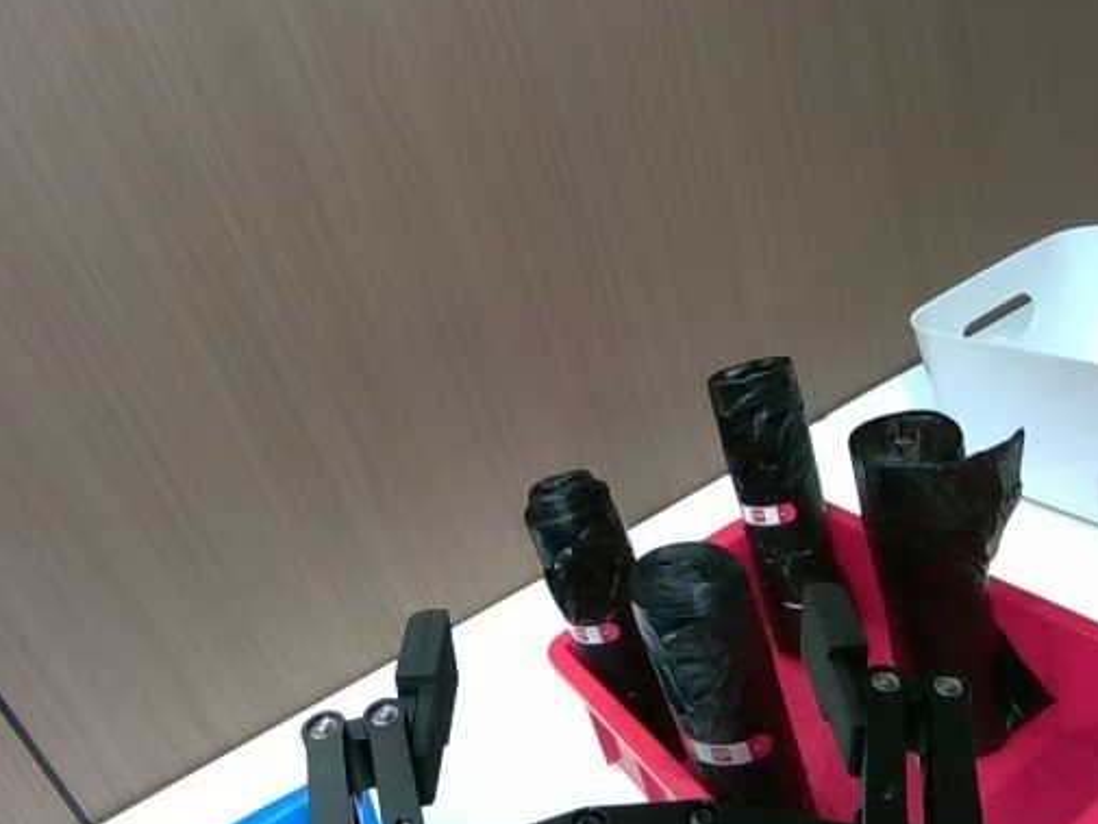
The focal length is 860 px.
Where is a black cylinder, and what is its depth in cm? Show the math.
Position in the image: (692, 605)
Opposite edges: (668, 699), (772, 667)
Apparent span = √((772 − 668)² + (699 − 667)²) = 109 px
Physical span ≈ 3.9 cm
Depth = focal length × physical span ÷ apparent span = 860 × 3.9 ÷ 109 = 30.8 cm
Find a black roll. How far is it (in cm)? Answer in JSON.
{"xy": [581, 542], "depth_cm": 37.9}
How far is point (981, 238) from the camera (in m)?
0.767
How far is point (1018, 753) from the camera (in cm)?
37.3
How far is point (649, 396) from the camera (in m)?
0.639
